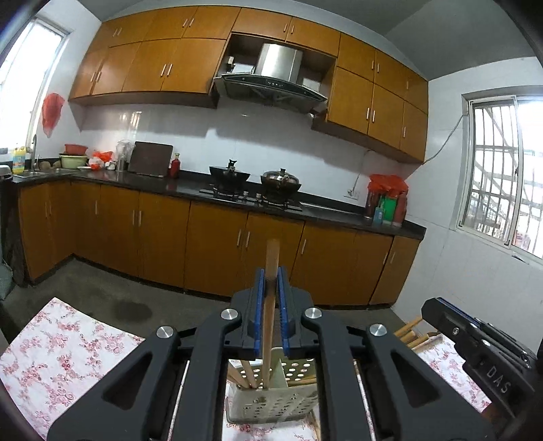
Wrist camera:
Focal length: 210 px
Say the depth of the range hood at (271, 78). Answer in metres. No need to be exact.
1.2 meters
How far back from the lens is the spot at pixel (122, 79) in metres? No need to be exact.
1.1 meters
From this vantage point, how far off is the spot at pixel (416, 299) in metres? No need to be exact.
1.4 meters
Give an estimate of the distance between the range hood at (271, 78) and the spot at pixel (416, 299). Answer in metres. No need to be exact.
2.1 meters
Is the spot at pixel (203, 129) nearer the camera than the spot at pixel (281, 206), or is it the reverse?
the spot at pixel (281, 206)
